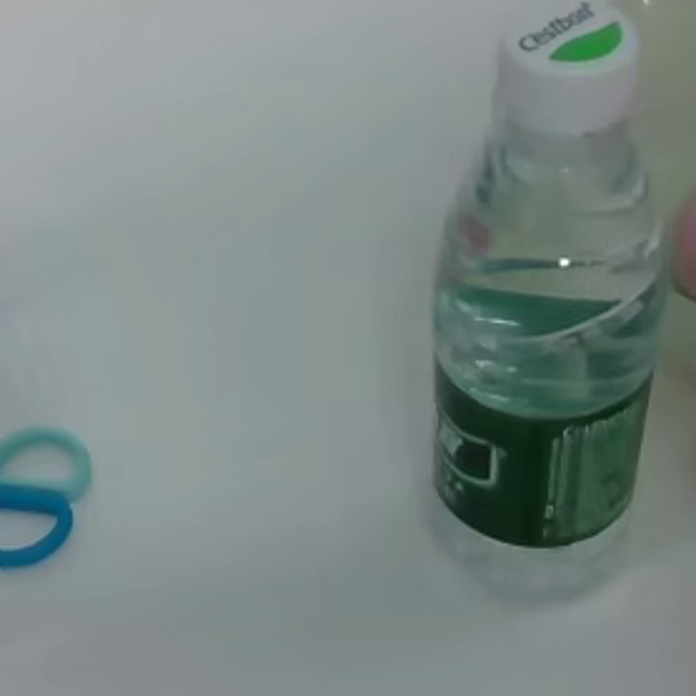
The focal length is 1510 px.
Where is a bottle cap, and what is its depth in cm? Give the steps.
Pixel: (572, 58)
Opposite edges: (501, 66), (634, 66)
Span in the image = 634 − 501 = 133 px
Physical span ≈ 2.8 cm
Depth = focal length × physical span ÷ span in the image = 1510 × 2.8 ÷ 133 = 31.8 cm
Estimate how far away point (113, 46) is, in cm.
66.9
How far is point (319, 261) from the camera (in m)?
0.56
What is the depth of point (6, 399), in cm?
52.0
